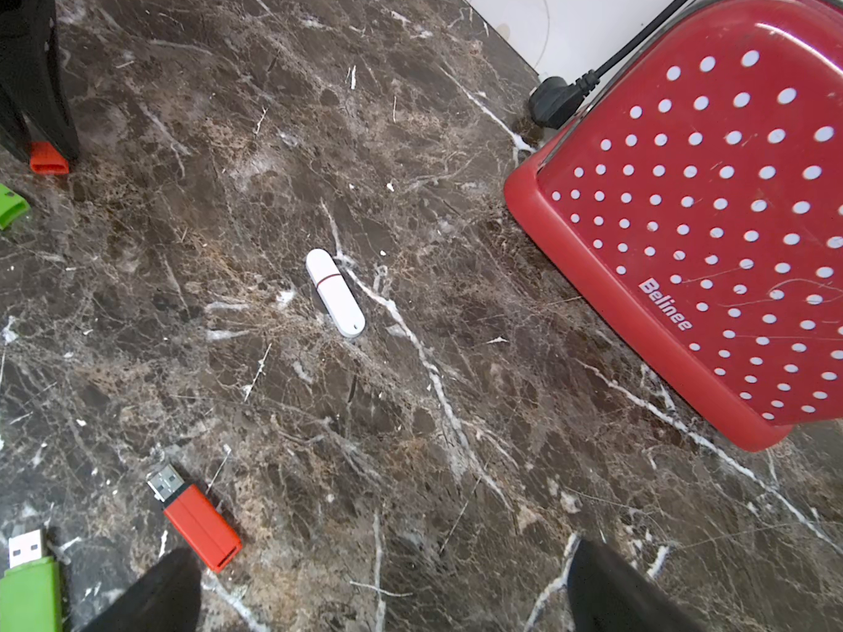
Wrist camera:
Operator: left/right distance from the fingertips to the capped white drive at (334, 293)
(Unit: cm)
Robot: Should be 3.7 cm to the left.
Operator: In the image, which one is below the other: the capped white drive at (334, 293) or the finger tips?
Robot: The finger tips appear below the capped white drive at (334, 293) in the image.
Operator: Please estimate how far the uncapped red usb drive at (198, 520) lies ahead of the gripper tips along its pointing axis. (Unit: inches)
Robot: I'd say 3.1 in.
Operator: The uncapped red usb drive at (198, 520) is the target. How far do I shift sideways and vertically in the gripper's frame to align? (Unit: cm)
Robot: It's 9.3 cm to the left and 7.9 cm down.
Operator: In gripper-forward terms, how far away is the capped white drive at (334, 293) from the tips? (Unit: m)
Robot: About 0.183 m along the axis.
